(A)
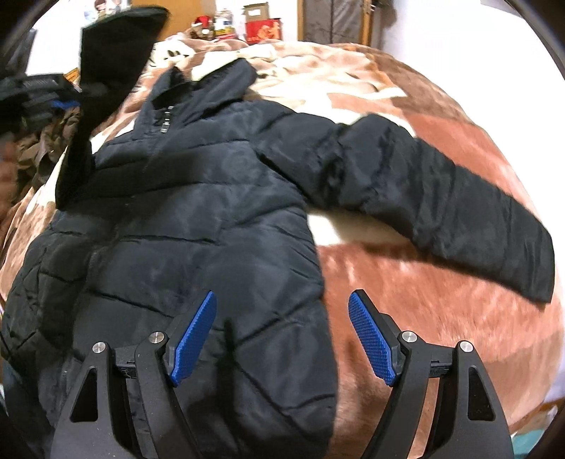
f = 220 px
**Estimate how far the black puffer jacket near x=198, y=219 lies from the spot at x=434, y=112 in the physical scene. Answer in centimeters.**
I get 48cm.

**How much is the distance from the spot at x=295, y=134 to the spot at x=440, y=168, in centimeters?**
The distance is about 19cm.

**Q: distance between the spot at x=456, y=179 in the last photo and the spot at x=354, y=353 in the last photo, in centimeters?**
Estimated: 24cm.

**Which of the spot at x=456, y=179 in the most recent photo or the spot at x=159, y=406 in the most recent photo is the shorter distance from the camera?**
Looks like the spot at x=159, y=406 in the most recent photo.

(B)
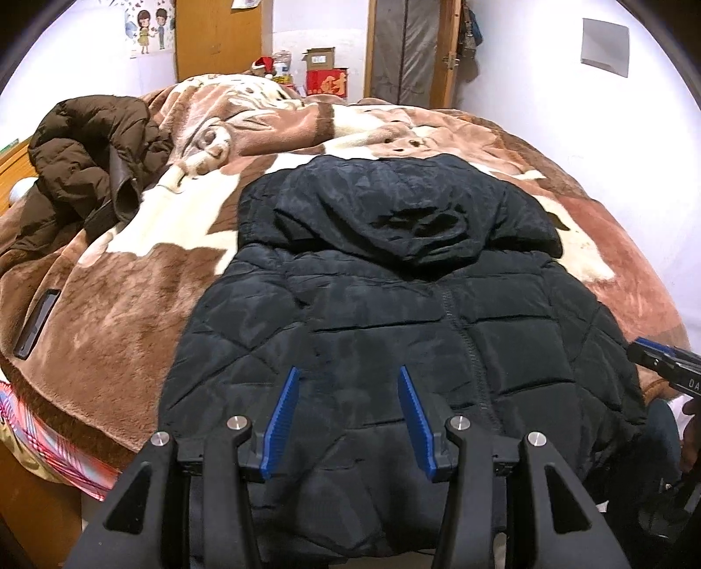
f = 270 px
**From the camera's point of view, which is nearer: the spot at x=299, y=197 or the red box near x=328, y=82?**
Should be the spot at x=299, y=197.

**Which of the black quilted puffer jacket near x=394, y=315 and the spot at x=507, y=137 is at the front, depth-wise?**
Going with the black quilted puffer jacket near x=394, y=315.

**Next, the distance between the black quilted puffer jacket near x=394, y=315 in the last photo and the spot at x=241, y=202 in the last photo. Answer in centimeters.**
About 29cm.

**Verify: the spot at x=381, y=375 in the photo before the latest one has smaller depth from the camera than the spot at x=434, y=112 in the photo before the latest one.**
yep

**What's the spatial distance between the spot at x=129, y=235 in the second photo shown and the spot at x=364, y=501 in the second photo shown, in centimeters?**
Approximately 54cm.

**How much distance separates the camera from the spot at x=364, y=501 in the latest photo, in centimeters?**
The camera is 14cm from the spot at x=364, y=501 in the latest photo.

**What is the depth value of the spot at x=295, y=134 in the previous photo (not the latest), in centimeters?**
Around 26cm.

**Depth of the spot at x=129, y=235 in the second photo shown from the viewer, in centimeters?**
Around 37cm.

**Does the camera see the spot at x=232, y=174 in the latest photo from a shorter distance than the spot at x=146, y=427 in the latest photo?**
nope

